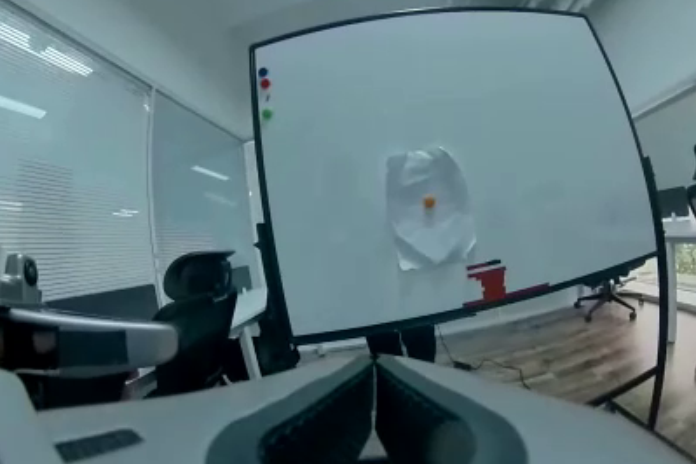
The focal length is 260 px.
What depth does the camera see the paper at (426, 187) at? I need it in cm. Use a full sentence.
The range from the camera to the paper at (426, 187) is 65.3 cm.
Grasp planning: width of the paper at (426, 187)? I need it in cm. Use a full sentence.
Width-wise, the paper at (426, 187) comes in at 21.0 cm.
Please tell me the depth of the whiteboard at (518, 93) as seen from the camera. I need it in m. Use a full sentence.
The range from the camera to the whiteboard at (518, 93) is 0.656 m.
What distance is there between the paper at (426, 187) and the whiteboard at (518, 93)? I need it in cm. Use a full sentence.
A string stretched from the paper at (426, 187) to the whiteboard at (518, 93) would measure 40.3 cm.
